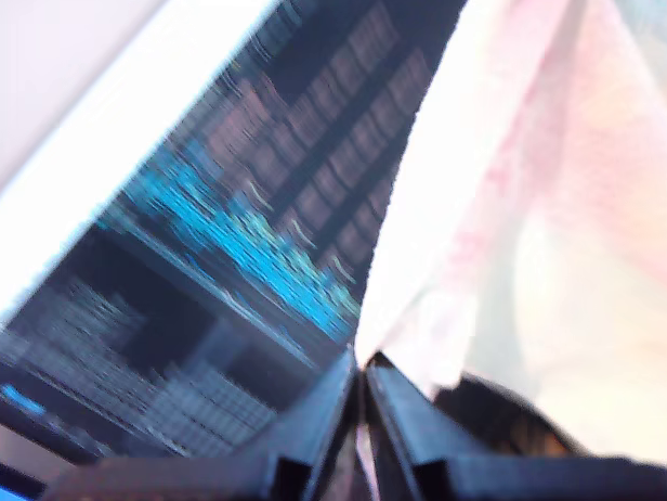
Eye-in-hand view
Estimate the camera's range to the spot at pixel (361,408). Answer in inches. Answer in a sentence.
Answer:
The z-distance from the camera to the spot at pixel (361,408) is 4.7 in.
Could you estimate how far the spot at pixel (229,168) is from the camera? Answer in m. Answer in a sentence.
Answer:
In this image, the depth of the spot at pixel (229,168) is roughly 0.287 m.
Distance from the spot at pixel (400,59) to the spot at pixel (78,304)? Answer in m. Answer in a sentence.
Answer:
The straight-line distance between the spot at pixel (78,304) and the spot at pixel (400,59) is 0.238 m.
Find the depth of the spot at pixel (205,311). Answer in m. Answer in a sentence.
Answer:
The spot at pixel (205,311) is at a depth of 0.296 m.
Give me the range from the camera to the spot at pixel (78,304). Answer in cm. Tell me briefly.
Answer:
The spot at pixel (78,304) sits 27.2 cm from the camera.
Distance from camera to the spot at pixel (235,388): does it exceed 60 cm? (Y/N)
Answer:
N
